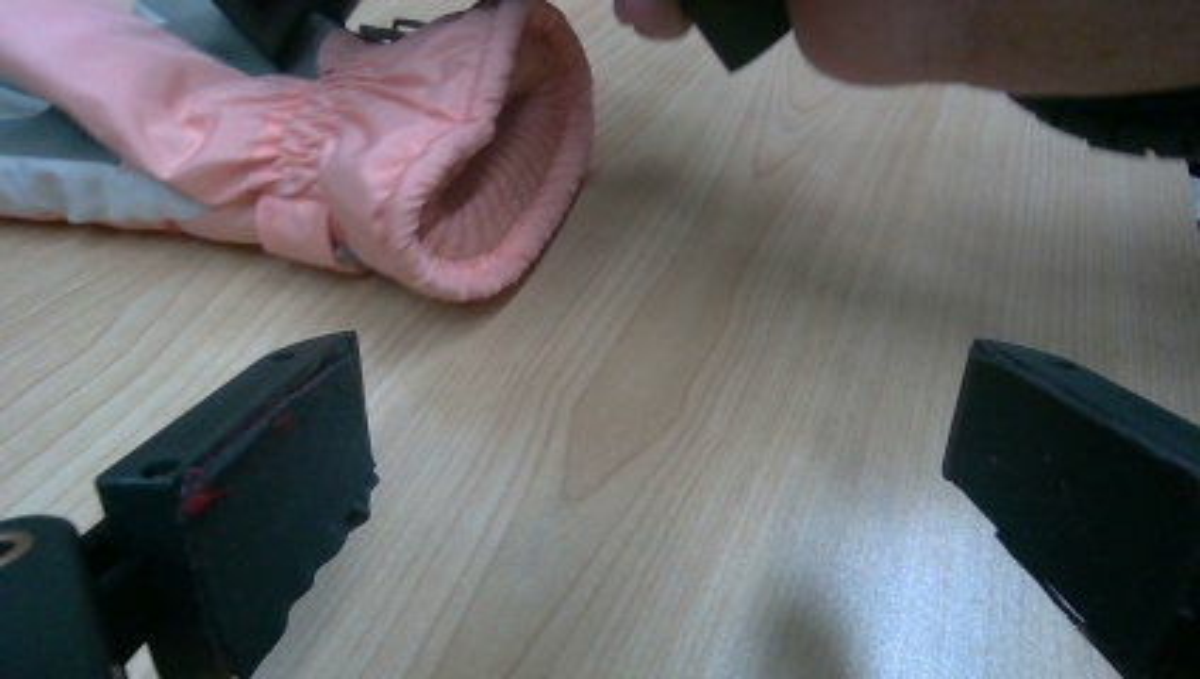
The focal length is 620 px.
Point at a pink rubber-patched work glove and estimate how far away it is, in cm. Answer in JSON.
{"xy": [397, 165], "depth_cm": 13.6}
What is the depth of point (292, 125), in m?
0.150
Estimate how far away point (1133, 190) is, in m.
0.198
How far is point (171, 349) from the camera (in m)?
0.153
